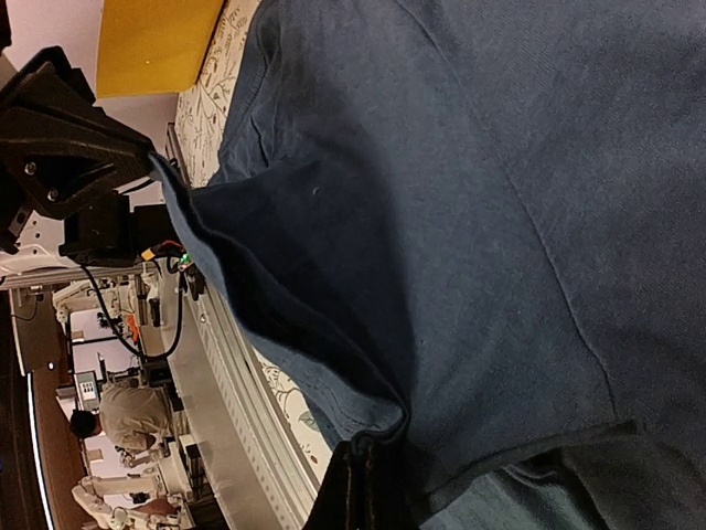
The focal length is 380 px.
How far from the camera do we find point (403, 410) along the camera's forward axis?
0.349 feet

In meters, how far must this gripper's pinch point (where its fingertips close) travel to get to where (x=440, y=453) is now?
0.024

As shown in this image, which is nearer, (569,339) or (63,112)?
(569,339)

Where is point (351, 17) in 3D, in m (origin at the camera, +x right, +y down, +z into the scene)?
(-0.002, -0.103, 0.135)

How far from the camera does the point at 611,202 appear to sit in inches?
2.77

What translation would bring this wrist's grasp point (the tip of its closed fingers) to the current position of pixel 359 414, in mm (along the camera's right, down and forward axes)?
(0, -5, 18)

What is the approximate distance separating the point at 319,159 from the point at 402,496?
138 mm

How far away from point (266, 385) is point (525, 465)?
0.223m

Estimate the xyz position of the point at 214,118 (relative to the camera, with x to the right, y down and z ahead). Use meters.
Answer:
(-0.135, -0.138, 0.327)

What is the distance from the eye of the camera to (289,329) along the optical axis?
5.28 inches

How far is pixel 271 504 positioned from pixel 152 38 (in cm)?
47.4

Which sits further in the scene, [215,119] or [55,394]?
[55,394]

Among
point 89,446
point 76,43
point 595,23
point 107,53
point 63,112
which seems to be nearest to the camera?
point 595,23

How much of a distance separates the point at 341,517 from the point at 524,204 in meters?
0.083

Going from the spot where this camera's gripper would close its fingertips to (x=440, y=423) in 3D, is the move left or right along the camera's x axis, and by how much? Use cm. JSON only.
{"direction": "right", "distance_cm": 2.4}

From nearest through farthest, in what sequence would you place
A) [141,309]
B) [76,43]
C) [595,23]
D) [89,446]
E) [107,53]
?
[595,23]
[107,53]
[76,43]
[141,309]
[89,446]

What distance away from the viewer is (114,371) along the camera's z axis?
3063 millimetres

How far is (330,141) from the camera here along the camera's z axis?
160mm

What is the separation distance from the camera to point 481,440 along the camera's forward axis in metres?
0.093

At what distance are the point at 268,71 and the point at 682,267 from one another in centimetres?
22.3

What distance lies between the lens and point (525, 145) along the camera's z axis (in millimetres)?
87

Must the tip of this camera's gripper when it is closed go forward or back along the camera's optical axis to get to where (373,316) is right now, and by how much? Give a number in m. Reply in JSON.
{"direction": "forward", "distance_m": 0.037}

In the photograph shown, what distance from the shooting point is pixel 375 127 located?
0.136 metres

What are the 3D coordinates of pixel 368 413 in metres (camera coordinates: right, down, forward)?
(0.004, 0.046, 0.109)

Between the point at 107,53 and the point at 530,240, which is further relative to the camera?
the point at 107,53

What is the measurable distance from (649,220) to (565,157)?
25mm

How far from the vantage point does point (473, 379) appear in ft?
0.318
